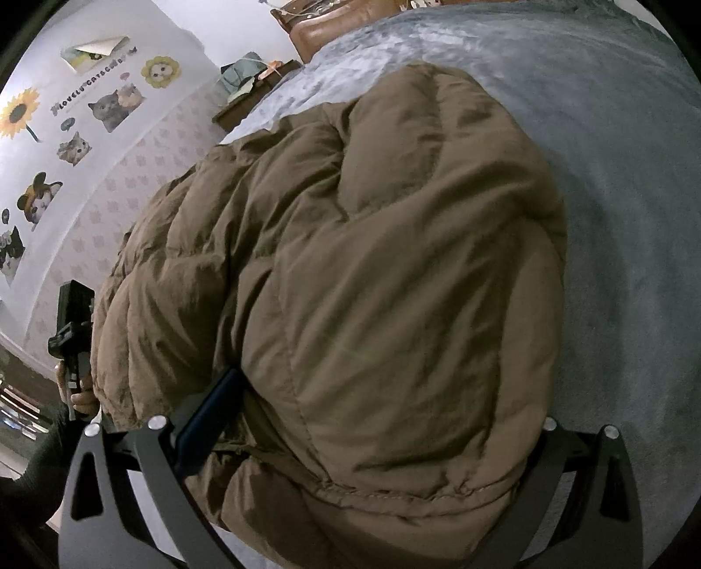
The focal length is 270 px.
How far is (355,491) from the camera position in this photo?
0.249 ft

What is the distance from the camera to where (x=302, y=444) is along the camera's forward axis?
8.6 centimetres

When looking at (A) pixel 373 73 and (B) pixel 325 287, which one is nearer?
(B) pixel 325 287

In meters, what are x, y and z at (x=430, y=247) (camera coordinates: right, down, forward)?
(0.020, -0.012, 0.068)

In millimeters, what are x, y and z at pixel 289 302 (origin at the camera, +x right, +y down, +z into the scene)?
(-20, 3, 87)

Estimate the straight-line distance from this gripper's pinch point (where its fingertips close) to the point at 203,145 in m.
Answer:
2.165

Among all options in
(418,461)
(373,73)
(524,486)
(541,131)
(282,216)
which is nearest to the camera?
(524,486)

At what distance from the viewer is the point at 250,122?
0.727m

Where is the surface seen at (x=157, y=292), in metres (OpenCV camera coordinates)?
(-0.097, 0.000, 0.110)

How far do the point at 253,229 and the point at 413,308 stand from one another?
0.078 m

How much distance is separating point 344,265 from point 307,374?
36 mm

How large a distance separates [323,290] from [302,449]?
0.059 meters

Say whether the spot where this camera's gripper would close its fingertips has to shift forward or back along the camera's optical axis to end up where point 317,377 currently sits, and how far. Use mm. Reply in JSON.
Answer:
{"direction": "back", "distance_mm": 50}

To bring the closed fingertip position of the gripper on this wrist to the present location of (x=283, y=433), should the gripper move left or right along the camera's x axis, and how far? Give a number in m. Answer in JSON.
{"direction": "left", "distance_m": 0.027}

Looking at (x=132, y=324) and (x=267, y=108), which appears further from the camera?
(x=267, y=108)

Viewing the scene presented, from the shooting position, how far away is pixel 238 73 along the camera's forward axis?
4.791 feet

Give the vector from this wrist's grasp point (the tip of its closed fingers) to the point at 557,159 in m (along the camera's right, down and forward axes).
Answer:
(0.148, -0.133, 0.008)

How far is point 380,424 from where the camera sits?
70 millimetres

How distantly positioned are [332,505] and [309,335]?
0.067 meters

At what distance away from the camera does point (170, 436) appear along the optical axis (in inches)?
2.43

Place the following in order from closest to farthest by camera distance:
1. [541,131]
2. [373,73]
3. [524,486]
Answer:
[524,486] → [541,131] → [373,73]

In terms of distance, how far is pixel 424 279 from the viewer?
0.222ft

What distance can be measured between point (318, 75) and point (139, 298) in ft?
3.117

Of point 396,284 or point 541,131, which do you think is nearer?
point 396,284

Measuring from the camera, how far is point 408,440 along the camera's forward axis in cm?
6.7

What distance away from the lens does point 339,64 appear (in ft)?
2.244

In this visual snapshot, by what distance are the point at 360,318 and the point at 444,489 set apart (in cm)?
5.9
